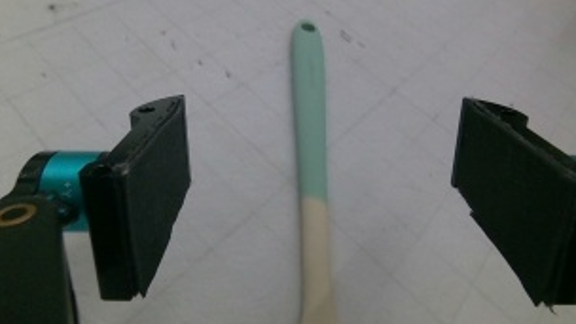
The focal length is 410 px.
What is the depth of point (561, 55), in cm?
26.2
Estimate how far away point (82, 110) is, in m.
0.161
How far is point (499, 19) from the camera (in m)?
0.275
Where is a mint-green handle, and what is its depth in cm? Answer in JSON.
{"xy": [307, 50], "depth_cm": 20.4}
